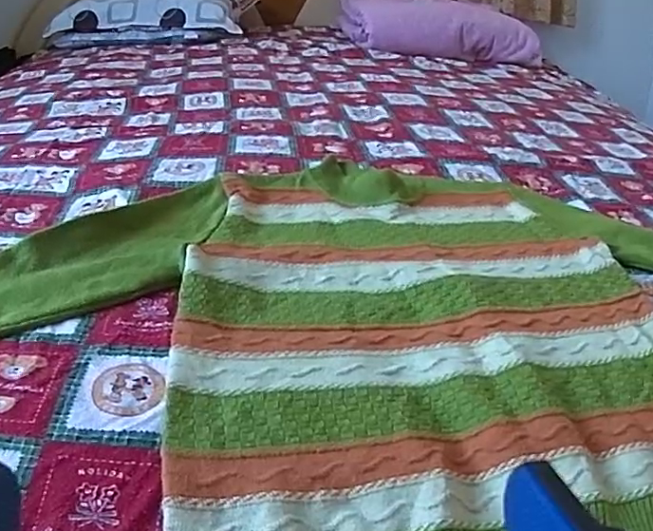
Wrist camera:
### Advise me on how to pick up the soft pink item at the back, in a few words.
Support it from underneath with both arms.

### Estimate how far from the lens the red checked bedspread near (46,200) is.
approximately 62.6 centimetres

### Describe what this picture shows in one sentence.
A green, orange and white striped knitted sweater is laid out on a bed with a red patterned cover, with a pillow and a soft pink bundle at the far end.

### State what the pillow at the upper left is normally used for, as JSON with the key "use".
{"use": "supporting the head while sleeping or resting"}

